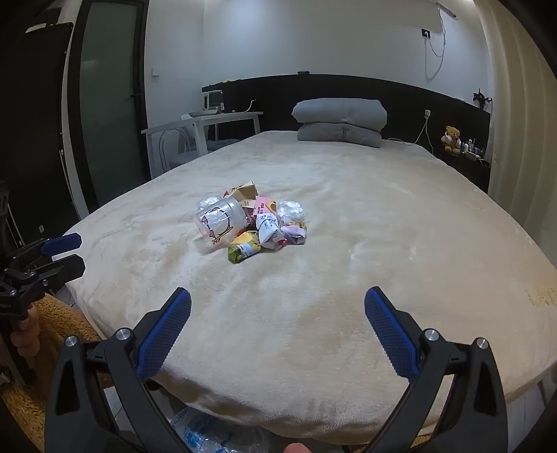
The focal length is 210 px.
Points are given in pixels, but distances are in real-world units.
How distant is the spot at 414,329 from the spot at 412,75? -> 2205 millimetres
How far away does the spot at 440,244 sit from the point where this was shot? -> 319 millimetres
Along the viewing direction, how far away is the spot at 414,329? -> 68 millimetres
